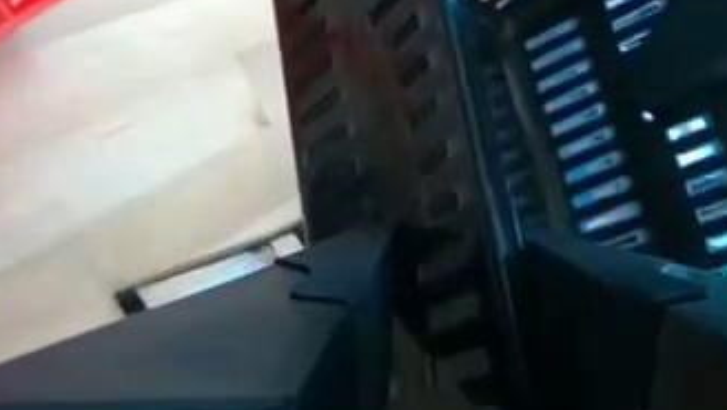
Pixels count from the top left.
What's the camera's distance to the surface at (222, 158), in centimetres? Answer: 43.2 cm
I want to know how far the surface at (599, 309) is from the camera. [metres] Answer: 0.072 m
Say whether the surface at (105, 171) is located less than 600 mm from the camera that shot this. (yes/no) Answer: yes
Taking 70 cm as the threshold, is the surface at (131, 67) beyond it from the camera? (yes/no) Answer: no
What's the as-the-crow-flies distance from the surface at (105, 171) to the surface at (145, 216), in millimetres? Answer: 32 mm
